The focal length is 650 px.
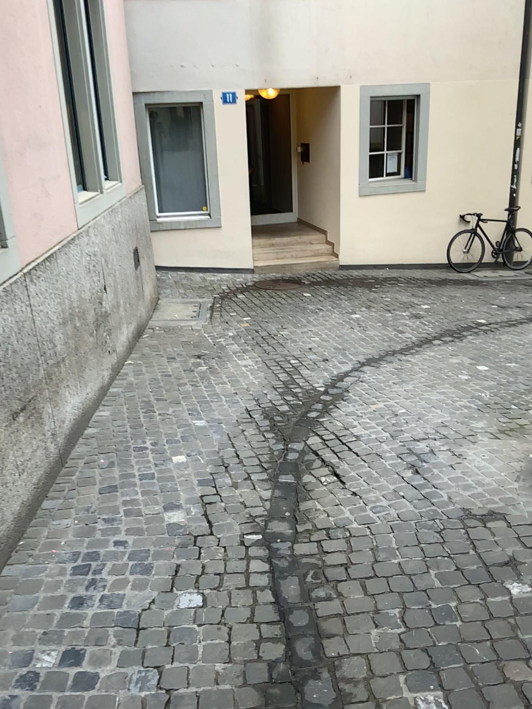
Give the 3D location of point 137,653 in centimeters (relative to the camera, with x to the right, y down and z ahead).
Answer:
(-45, 104, 227)

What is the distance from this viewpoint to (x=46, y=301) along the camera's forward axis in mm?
3583

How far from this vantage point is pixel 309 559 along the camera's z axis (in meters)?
2.84

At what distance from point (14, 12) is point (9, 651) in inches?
124

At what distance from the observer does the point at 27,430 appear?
3.12 metres

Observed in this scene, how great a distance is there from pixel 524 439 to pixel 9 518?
296 centimetres

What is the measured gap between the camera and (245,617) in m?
2.47

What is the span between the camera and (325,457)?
3856mm

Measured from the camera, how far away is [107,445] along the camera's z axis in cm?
404

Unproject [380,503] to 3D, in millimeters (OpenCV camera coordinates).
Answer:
(571, 746, 3264)

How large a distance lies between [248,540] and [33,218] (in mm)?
2093

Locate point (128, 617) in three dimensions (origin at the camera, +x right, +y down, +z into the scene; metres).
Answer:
(-0.52, 0.99, 2.46)

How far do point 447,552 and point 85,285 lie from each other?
2990 mm

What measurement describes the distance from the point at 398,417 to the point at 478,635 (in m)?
2.19

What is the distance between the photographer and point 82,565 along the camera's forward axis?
2.79 m

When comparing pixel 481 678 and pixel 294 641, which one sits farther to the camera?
pixel 294 641

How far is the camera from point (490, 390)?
489 centimetres

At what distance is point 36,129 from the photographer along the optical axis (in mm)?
3730

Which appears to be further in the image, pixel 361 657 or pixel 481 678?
pixel 361 657

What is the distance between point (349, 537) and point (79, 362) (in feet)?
7.12

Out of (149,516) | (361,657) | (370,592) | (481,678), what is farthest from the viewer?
(149,516)

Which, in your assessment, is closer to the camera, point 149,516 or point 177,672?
point 177,672

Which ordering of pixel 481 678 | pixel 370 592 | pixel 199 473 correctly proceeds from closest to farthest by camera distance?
pixel 481 678, pixel 370 592, pixel 199 473
